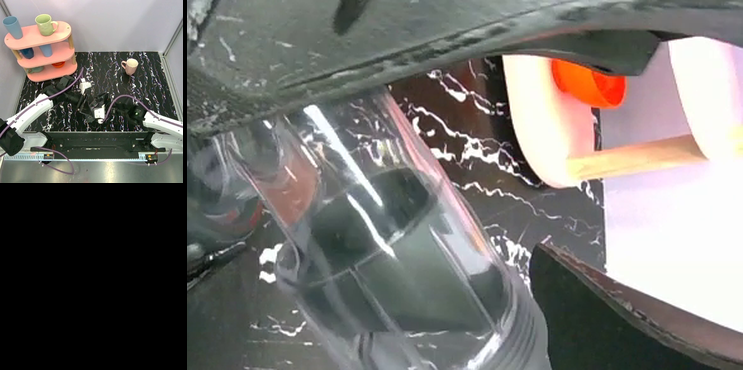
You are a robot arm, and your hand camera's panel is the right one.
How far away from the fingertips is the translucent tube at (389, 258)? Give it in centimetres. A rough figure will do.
Approximately 5 centimetres.
